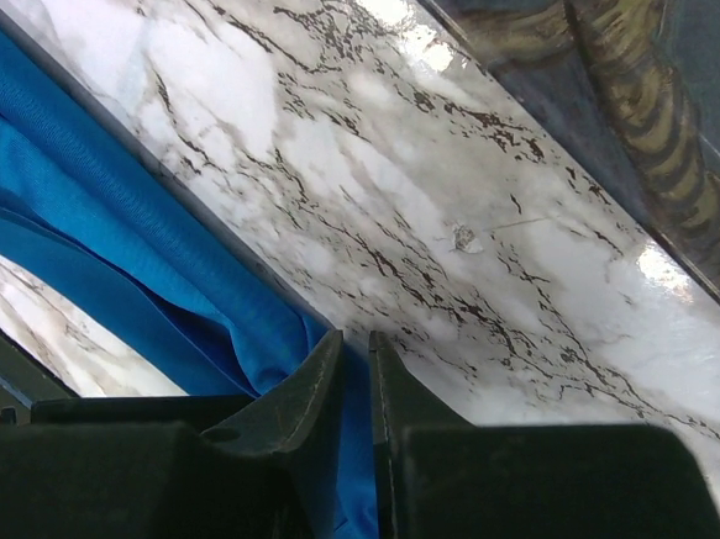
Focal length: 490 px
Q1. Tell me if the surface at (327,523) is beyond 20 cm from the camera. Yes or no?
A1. No

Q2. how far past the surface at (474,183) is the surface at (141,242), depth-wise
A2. 5 cm

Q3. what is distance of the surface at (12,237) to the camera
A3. 18 cm

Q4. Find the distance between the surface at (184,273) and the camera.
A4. 15 cm

